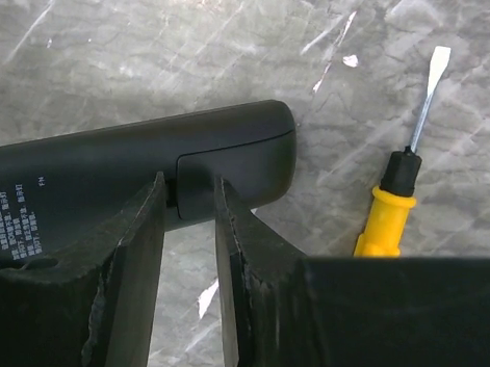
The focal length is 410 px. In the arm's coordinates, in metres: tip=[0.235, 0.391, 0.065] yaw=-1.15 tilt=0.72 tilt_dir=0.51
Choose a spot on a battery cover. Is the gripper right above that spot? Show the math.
Battery cover: at (242, 160)
Going straight down, the gripper lands at: (189, 185)
Error right in the picture ≈ 0.019 m
Error up in the picture ≈ 0.007 m
Picture right, in the arm's axes = (cos(yaw), sin(yaw)) = (cos(-1.15), sin(-1.15)) = (0.408, -0.913)
Picture up, in the arm's axes = (-sin(yaw), cos(yaw)) = (0.913, 0.408)
Move = error right × picture right + error up × picture up = 0.019 × (0.408, -0.913) + 0.007 × (0.913, 0.408) = (0.014, -0.014) m
Target = tip + move = (0.235, 0.391) + (0.014, -0.014) = (0.249, 0.377) m
Distance to move = √(0.014² + (-0.014)²) = 0.01980 m
Lined up (within 0.02 m)? 0.01980 < 0.02, so yes
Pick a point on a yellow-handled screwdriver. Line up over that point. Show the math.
Yellow-handled screwdriver: at (395, 202)
Going straight down, the gripper lands at: (189, 185)
Error right in the picture ≈ 0.088 m
Error up in the picture ≈ -0.016 m
Picture right, in the arm's axes = (cos(yaw), sin(yaw)) = (cos(-1.15), sin(-1.15)) = (0.408, -0.913)
Picture up, in the arm's axes = (-sin(yaw), cos(yaw)) = (0.913, 0.408)
Move = error right × picture right + error up × picture up = 0.088 × (0.408, -0.913) + (-0.016) × (0.913, 0.408) = (0.021, -0.087) m
Target = tip + move = (0.235, 0.391) + (0.021, -0.087) = (0.256, 0.304) m
Distance to move = √(0.021² + (-0.087)²) = 0.089 m
Lined up to begin with (within 0.02 m)? 0.089 ≥ 0.02, so no
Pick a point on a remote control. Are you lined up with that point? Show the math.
Remote control: at (50, 176)
Going straight down, the gripper lands at: (189, 185)
Error right in the picture ≈ -0.044 m
Error up in the picture ≈ 0.008 m
Picture right, in the arm's axes = (cos(yaw), sin(yaw)) = (cos(-1.15), sin(-1.15)) = (0.408, -0.913)
Picture up, in the arm's axes = (-sin(yaw), cos(yaw)) = (0.913, 0.408)
Move = error right × picture right + error up × picture up = -0.044 × (0.408, -0.913) + 0.008 × (0.913, 0.408) = (-0.011, 0.043) m
Target = tip + move = (0.235, 0.391) + (-0.011, 0.043) = (0.224, 0.434) m
Distance to move = √((-0.011)² + 0.043²) = 0.044 m
Lined up (within 0.02 m)? 0.044 ≥ 0.02, so no
